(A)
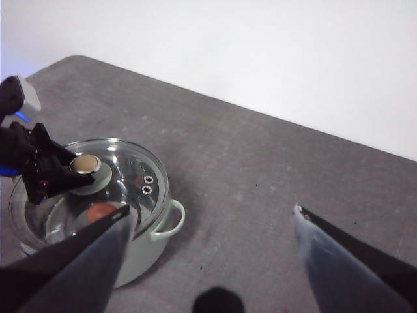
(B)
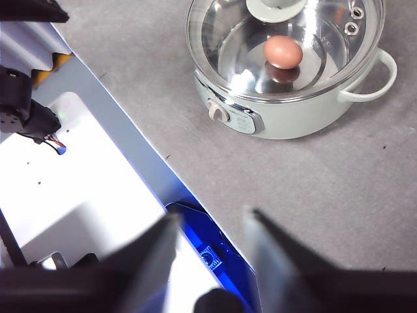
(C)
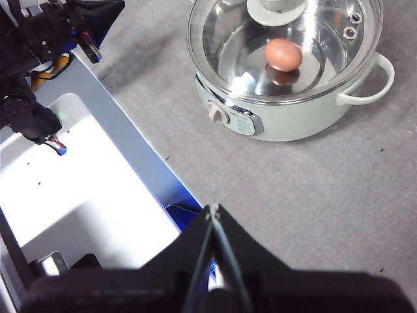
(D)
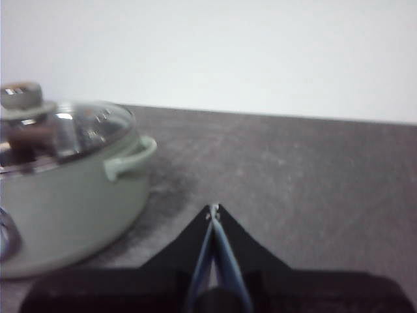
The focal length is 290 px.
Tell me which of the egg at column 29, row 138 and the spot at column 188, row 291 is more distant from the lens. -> egg at column 29, row 138
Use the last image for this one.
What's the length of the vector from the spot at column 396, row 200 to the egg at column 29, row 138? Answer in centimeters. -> 48.3
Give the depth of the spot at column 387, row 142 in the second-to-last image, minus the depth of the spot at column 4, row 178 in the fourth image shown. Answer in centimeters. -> 17.3
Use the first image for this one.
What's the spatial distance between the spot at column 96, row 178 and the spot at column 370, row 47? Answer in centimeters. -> 63.7
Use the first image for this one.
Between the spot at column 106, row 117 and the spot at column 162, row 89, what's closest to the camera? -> spot at column 106, row 117
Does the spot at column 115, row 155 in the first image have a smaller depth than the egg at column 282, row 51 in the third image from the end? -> No.
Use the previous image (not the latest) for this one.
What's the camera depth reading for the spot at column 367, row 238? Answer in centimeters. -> 39.4
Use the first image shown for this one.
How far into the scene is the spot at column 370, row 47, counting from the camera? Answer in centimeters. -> 66.5
